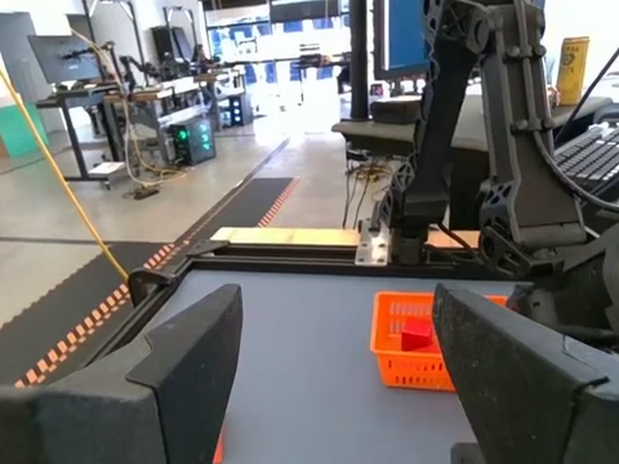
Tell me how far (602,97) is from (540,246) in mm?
1038

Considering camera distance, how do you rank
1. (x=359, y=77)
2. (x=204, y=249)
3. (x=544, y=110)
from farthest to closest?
(x=359, y=77), (x=204, y=249), (x=544, y=110)

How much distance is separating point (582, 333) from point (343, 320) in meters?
0.319

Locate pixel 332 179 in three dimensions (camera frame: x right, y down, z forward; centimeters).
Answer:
(19.5, -45.9, 369.6)

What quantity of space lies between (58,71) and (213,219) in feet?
6.888

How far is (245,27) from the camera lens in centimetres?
486.6

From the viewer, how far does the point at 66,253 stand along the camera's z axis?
2.772 m

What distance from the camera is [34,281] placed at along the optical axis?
2437mm

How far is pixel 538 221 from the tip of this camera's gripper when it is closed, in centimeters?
29.3

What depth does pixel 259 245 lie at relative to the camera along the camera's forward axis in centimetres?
76.4

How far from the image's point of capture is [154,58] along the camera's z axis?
4.764 metres

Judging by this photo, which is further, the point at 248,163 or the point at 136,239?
the point at 248,163

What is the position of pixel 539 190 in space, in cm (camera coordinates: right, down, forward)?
(18.9, -3.4, 34.7)

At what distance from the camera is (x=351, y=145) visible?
1.079 meters

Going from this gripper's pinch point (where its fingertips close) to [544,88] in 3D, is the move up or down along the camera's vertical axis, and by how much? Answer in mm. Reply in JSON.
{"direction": "up", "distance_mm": 142}

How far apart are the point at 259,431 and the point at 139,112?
178.72 inches

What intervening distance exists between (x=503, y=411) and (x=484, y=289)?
578 millimetres

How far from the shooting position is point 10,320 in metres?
2.069

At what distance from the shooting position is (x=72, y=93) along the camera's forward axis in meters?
3.665

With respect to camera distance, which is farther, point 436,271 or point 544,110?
point 436,271

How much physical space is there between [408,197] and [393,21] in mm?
425

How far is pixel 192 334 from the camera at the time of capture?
0.077 metres

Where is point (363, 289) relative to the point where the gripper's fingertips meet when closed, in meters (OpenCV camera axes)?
(0.073, 0.066, 0.522)

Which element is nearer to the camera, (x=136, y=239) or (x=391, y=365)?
(x=391, y=365)

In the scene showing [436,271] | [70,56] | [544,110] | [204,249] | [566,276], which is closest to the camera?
[566,276]

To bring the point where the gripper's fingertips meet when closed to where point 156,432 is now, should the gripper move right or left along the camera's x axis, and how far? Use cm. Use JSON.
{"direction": "left", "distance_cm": 2.9}

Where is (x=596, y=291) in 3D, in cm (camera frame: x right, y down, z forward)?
(18.2, 3.8, 26.8)
